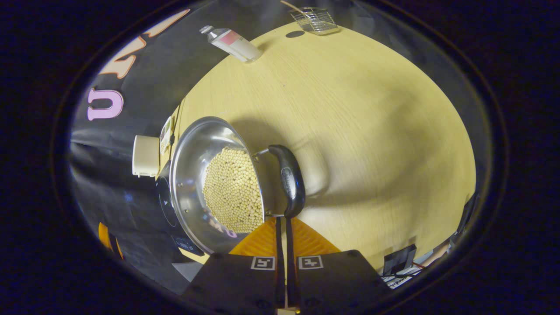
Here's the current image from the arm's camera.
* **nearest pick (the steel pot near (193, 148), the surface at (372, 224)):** the surface at (372, 224)
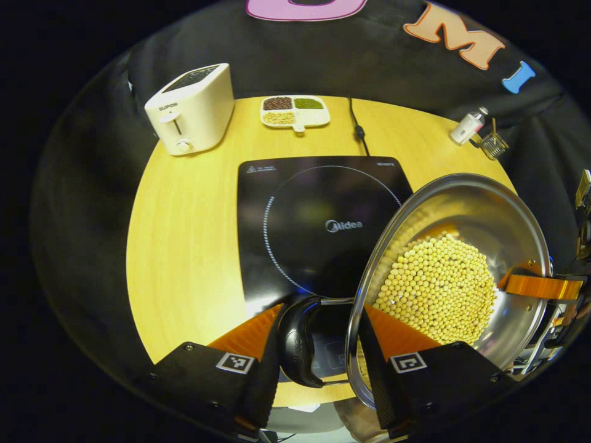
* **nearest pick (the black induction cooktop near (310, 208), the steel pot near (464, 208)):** the steel pot
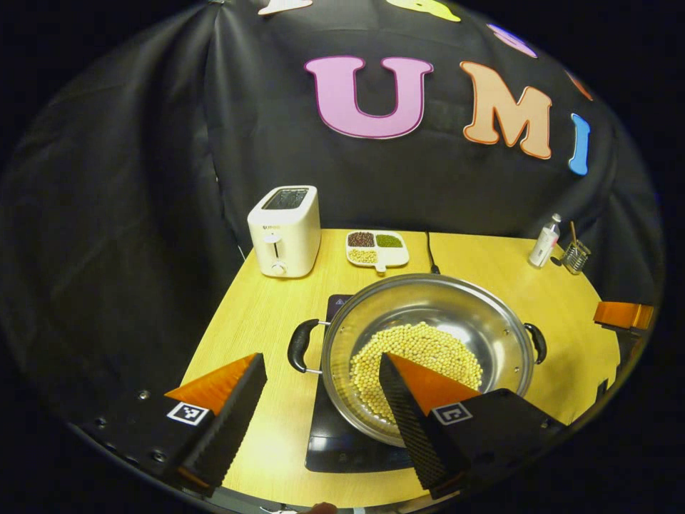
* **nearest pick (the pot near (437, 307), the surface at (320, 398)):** the surface at (320, 398)
